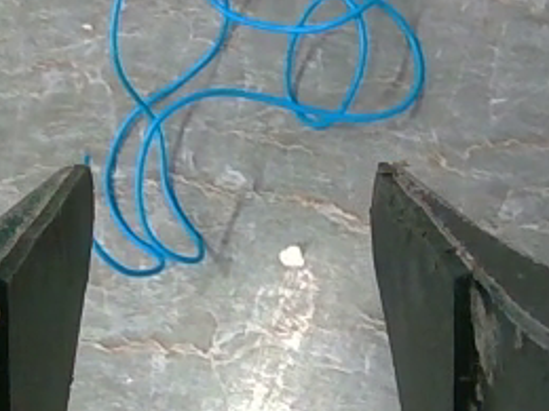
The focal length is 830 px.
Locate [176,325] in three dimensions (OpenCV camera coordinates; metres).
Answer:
(-0.029, 0.034, 0.245)

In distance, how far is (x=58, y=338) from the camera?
123 millimetres

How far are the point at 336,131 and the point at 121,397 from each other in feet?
0.325

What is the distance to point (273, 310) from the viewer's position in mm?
236

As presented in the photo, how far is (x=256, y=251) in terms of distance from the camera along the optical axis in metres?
0.242

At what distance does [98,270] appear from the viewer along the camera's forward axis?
25.8 cm

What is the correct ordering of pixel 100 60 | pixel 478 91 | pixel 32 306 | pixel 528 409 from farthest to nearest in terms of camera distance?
pixel 100 60, pixel 478 91, pixel 32 306, pixel 528 409

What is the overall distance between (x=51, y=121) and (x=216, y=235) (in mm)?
75

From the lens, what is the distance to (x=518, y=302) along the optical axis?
0.089 m

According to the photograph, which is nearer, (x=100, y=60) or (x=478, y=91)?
(x=478, y=91)

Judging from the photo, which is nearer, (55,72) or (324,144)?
(324,144)

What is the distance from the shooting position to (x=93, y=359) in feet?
0.827

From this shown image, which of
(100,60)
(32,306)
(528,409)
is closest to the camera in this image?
(528,409)

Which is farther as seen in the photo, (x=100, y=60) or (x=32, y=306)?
(x=100, y=60)

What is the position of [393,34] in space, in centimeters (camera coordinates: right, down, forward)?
(3.5, -5.1, 24.1)

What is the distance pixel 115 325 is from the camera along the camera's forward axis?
0.827 feet

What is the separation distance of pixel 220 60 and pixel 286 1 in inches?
1.10

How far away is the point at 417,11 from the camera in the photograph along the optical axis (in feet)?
0.790

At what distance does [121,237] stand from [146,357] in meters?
0.037

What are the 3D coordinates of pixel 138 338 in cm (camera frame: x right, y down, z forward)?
(-4.0, 3.8, 24.9)

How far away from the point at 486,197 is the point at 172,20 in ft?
0.386

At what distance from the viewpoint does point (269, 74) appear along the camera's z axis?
0.253 m
